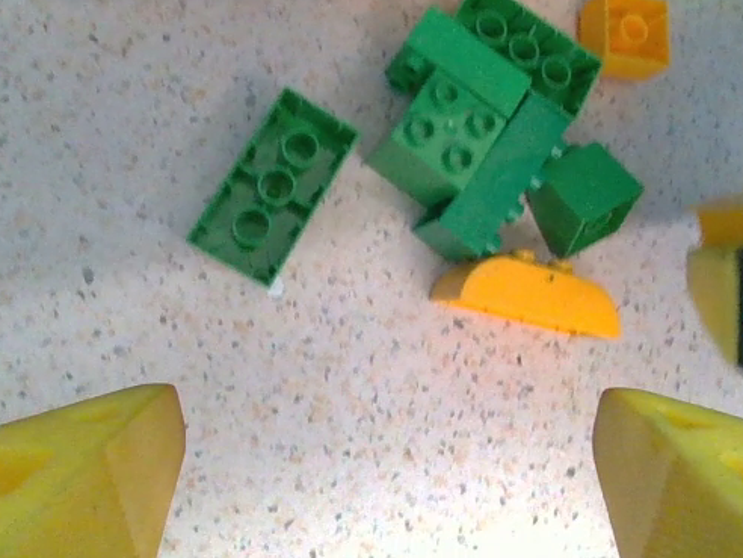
Would the small orange brick at (624,29) have to move rightward in the picture to reach its centre?
=> no
Would packing the half-round yellow brick at (530,297) away shrink the tally of items right of the gripper in the camera's view?
=> yes
Which sideways error, right or left from the camera's view, does the half-round yellow brick at (530,297) have when the gripper is the reference?
=> right
